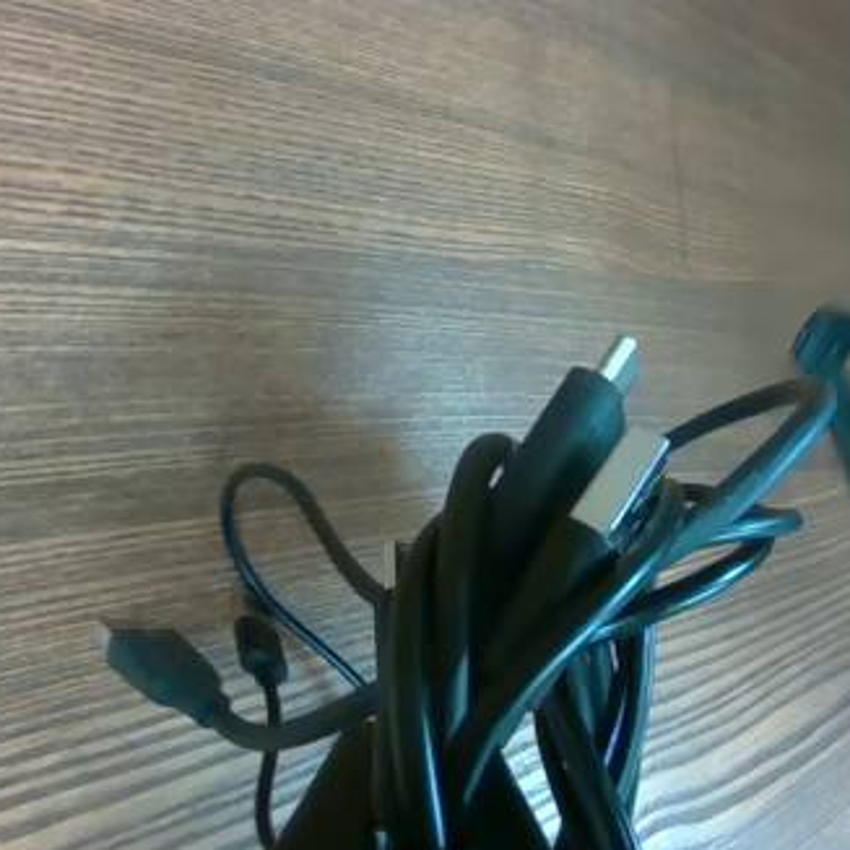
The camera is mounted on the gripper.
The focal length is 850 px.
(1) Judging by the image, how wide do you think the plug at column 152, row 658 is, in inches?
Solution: ~0.7 in
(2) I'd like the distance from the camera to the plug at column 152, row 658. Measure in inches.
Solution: ~8.7 in
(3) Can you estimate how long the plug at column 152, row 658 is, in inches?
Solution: ~1.4 in
